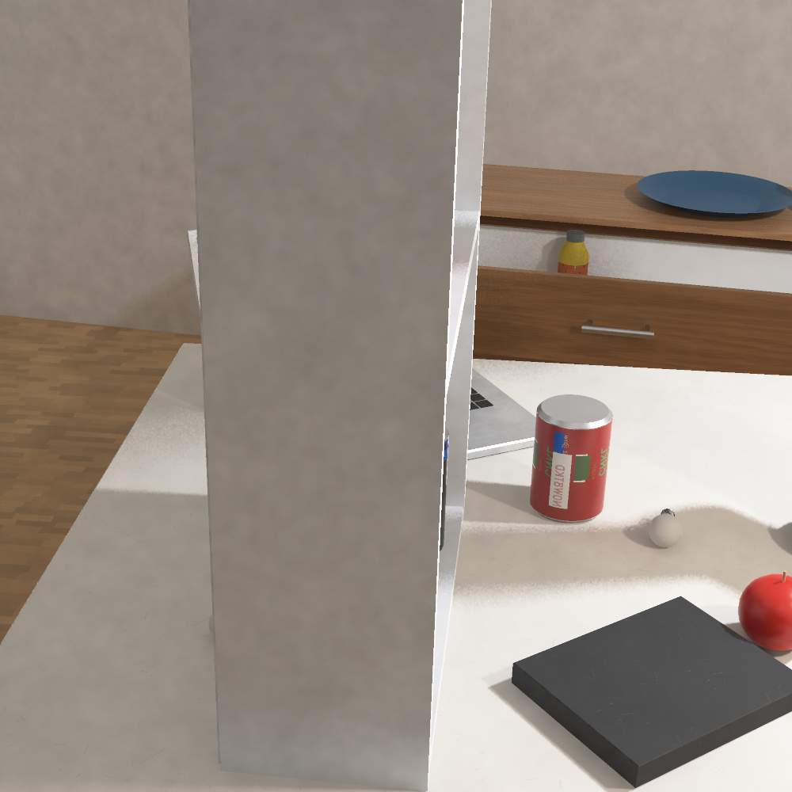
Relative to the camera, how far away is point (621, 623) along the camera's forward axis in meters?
1.095

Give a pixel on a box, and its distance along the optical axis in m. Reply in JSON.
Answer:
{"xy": [656, 688], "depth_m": 1.015}

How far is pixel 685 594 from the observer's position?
1.176 meters

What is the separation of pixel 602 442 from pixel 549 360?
0.792 m

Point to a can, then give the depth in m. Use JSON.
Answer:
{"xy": [570, 458], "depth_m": 1.253}

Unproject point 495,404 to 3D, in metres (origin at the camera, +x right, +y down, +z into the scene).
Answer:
(0.115, 0.010, 1.509)

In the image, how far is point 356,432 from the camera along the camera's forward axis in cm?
82.1

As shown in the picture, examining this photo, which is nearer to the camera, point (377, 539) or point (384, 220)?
point (384, 220)

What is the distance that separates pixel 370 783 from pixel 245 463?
0.267 meters

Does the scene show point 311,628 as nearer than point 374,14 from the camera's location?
No

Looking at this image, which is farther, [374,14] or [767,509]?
[767,509]

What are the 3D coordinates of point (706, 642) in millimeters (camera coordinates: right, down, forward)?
(256, 203, 1073)

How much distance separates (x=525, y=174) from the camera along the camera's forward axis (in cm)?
237.2

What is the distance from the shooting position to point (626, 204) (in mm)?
2209

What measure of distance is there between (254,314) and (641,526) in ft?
2.019

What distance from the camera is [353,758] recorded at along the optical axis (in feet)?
3.049

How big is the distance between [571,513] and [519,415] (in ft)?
0.747

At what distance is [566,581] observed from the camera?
1.190 m

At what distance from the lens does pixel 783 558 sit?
1.236 m
